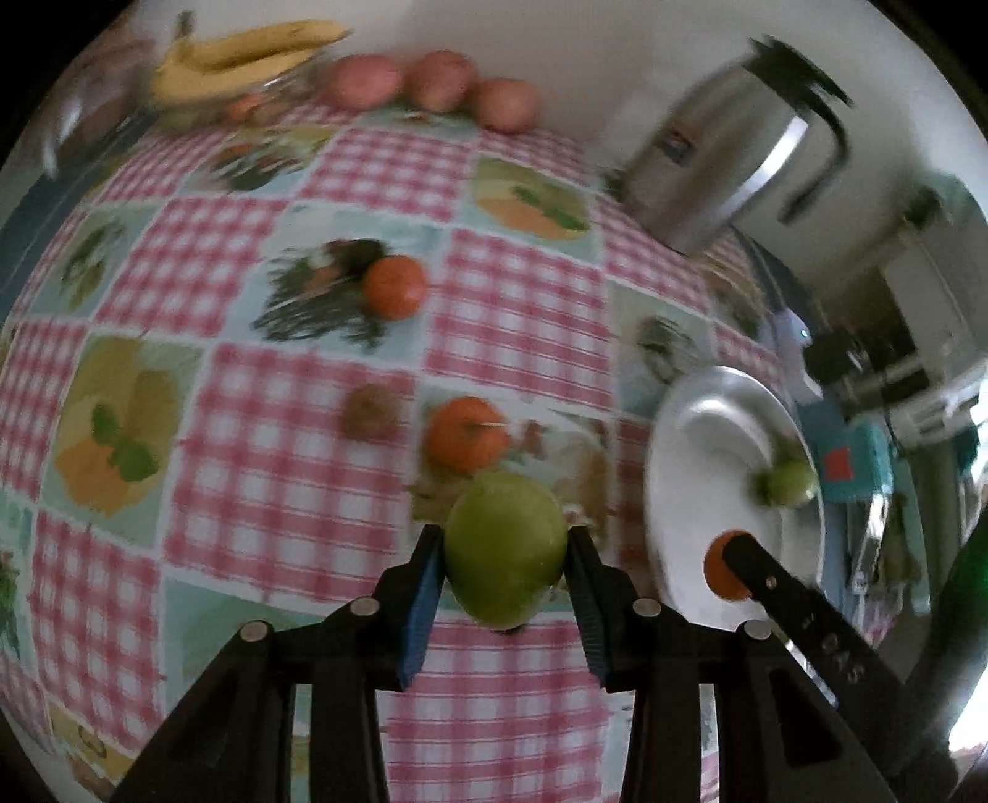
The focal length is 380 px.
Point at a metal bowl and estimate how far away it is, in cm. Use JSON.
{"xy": [722, 427], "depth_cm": 26.7}
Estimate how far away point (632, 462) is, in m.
0.229
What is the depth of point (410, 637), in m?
0.072
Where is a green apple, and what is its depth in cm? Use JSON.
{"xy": [506, 525], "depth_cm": 10.1}
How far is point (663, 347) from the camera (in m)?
0.272
